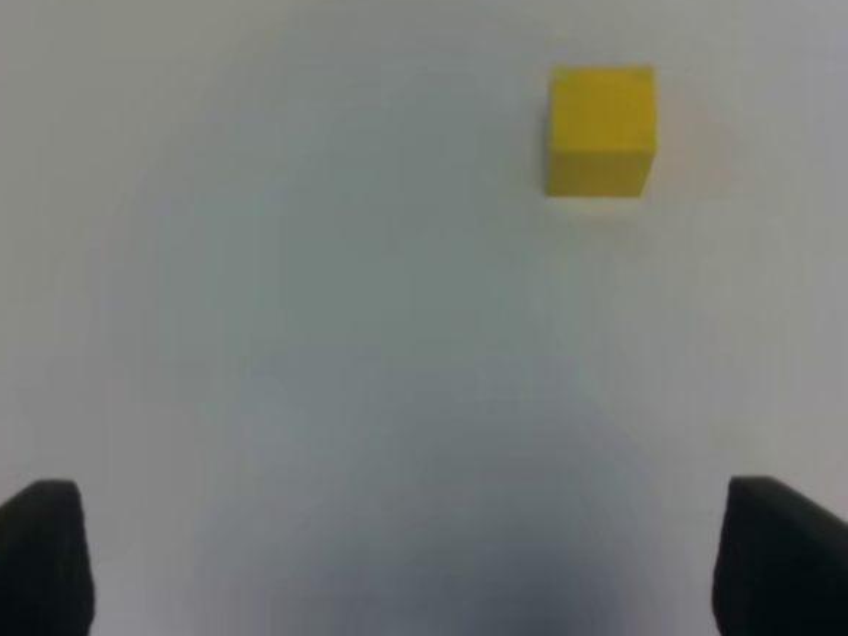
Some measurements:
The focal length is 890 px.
The real width of the yellow cube near x=600, y=130 is roughly 0.041 m.
The estimated depth of the yellow cube near x=600, y=130 from the camera is 0.352 m.
